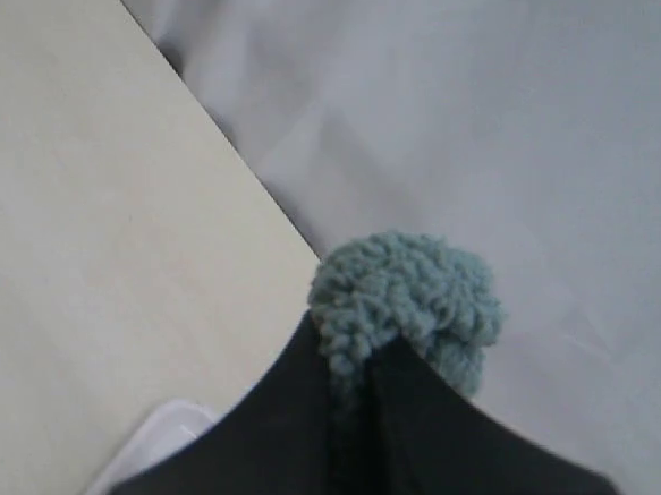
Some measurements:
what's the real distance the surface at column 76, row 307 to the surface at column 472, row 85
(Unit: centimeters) 32.9 cm
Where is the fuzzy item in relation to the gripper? Between the gripper's dark fingers
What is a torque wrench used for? Tightening bolts to a set torque
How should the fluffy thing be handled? Hold it with a light but steady grip, since it looks soft and easily squashed.
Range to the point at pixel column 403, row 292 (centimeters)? 11.5 cm
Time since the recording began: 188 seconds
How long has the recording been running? The recording has been running for 188 seconds.
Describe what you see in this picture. A dark gripper at the bottom is holding a fluffy blue-green item. Behind it are a plain cream surface on the left and a pale grey, slightly creased area on the right. The rounded corner of something white shows near the bottom left.
